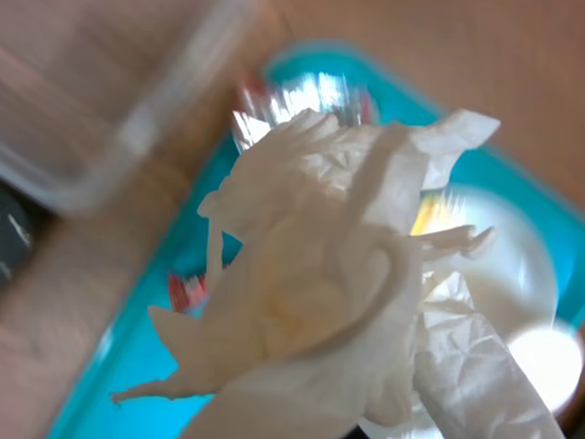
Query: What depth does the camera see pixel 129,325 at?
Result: Measured from the camera, pixel 129,325 is 0.274 m away.
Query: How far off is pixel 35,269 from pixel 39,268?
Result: The vector from pixel 39,268 to pixel 35,269 has a length of 0.003 m.
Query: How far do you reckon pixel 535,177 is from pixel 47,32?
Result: distance from pixel 535,177 to pixel 47,32 is roughly 0.348 m
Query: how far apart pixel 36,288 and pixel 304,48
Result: Taking depth into account, pixel 36,288 and pixel 304,48 are 0.243 m apart.
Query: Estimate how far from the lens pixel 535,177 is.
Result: The depth at pixel 535,177 is 0.301 m.
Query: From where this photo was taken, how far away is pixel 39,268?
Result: Judging by eye, pixel 39,268 is 0.267 m from the camera.
